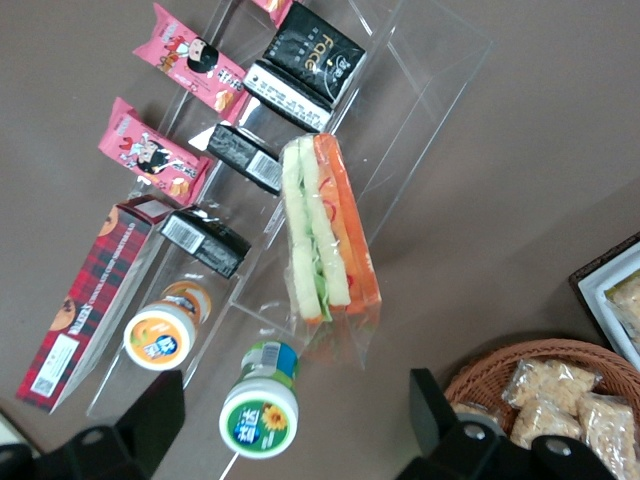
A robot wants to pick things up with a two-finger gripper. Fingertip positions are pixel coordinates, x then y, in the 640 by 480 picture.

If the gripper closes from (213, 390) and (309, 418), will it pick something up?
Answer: Yes

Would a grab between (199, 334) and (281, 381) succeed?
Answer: No

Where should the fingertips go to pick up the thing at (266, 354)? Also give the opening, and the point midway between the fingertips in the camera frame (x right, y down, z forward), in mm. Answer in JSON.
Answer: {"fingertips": [[215, 390], [311, 409]], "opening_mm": 76, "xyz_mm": [-47, 124, 298]}

